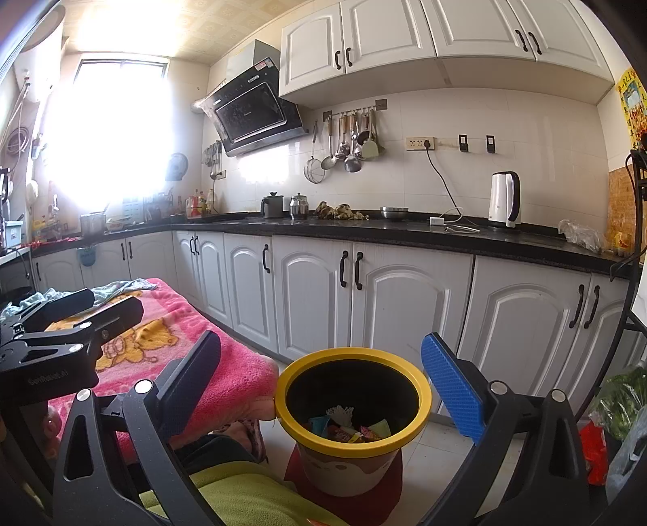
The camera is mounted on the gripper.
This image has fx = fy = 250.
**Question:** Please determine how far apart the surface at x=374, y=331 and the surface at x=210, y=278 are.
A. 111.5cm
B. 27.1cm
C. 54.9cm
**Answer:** A

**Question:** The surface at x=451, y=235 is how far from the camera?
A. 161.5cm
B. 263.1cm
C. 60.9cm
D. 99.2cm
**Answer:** C

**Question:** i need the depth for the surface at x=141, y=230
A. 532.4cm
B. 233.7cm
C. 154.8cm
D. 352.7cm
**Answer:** C

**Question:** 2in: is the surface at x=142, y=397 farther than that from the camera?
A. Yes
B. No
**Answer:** A

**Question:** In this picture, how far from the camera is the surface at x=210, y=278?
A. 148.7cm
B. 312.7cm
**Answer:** A

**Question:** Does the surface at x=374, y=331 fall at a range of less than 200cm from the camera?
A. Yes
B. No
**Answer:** A

